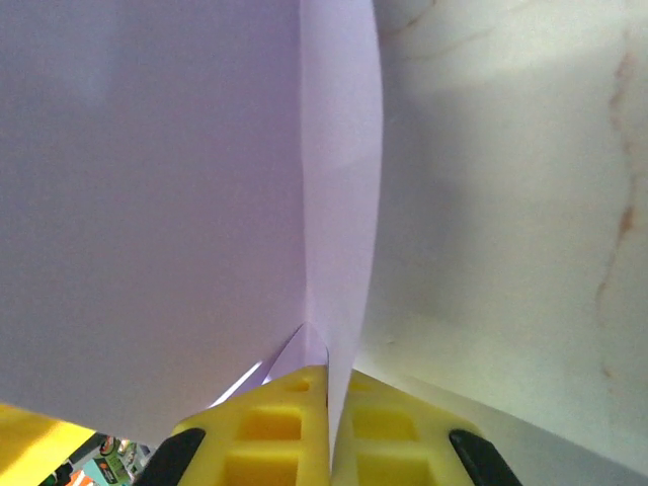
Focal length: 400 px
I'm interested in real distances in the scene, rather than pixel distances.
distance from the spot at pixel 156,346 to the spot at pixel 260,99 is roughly 6.6 centimeters
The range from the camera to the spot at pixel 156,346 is 10.0 centimeters.
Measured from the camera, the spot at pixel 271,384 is 8.0 centimeters away.
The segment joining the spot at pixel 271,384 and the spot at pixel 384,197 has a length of 4.3 centimeters.
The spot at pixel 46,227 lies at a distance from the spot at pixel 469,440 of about 9.0 centimeters.
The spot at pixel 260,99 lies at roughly 7.4 centimeters from the camera.
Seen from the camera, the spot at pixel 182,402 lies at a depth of 10.7 centimeters.
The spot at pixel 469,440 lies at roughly 6.1 centimeters from the camera.
